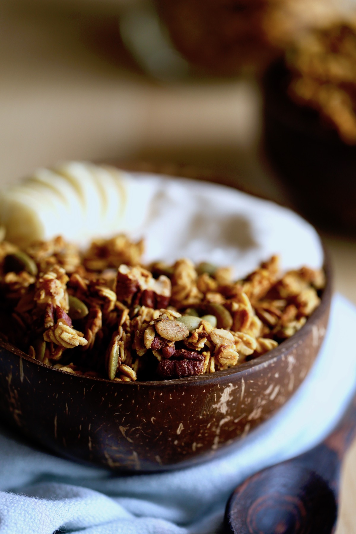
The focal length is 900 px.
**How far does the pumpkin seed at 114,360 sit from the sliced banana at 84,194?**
12.2 cm.

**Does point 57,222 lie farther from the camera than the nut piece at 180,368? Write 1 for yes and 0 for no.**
1

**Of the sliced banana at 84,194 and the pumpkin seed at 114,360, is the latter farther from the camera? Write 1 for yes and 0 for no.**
0

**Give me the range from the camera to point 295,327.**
32.5 cm.

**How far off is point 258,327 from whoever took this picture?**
31.9 cm.

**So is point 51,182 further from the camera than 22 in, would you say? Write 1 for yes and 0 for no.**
0

